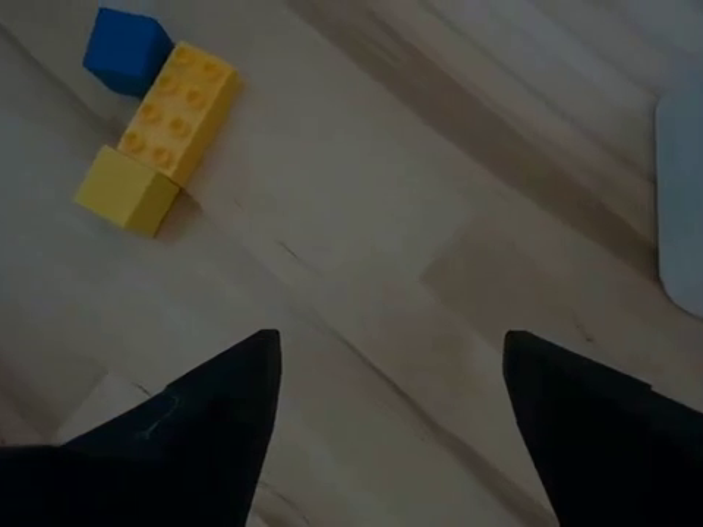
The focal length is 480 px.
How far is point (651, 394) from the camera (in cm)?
7.2
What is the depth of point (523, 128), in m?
0.245
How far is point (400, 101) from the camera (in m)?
0.248
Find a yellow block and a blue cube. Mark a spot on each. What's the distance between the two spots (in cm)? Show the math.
Yellow block: at (182, 111), depth ≈ 22.8 cm
Blue cube: at (131, 44), depth ≈ 22.3 cm
Gap in the image plane ≈ 3.8 cm
Depth gap = 22.8 − 22.3 = 0.5 cm
Straight-line distance = √(gap in the image plane² + depth gap²) = √(3.8² + 0.5²) = 3.8 cm
